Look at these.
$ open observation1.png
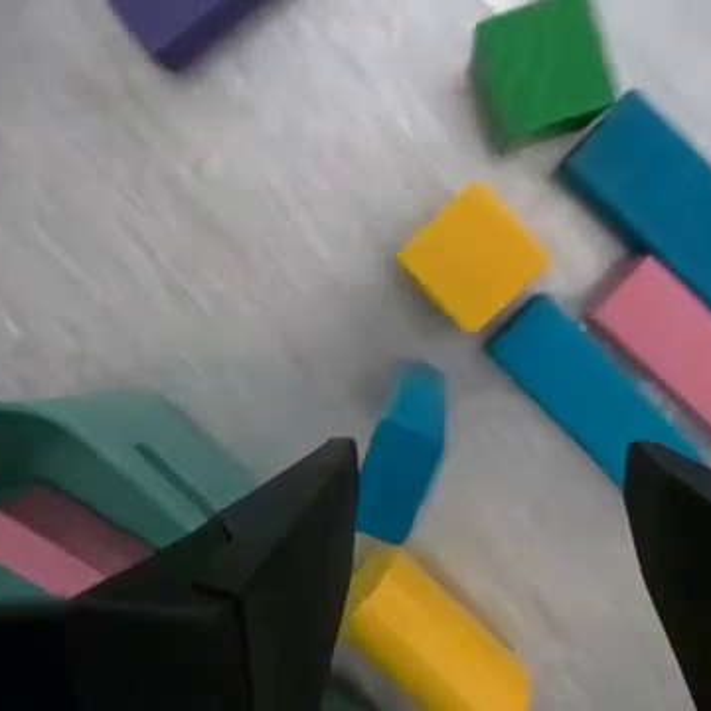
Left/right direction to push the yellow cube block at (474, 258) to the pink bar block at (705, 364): right.
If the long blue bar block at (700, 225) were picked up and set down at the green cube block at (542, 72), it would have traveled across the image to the left.
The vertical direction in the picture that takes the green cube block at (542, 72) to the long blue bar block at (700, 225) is down.
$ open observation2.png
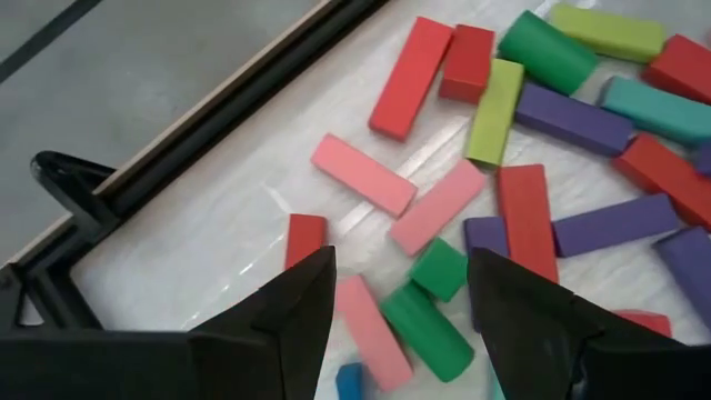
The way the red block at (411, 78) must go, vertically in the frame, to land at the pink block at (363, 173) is down.
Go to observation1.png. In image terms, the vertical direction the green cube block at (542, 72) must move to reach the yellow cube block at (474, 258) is down.
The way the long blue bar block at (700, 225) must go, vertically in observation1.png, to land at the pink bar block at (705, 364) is down.
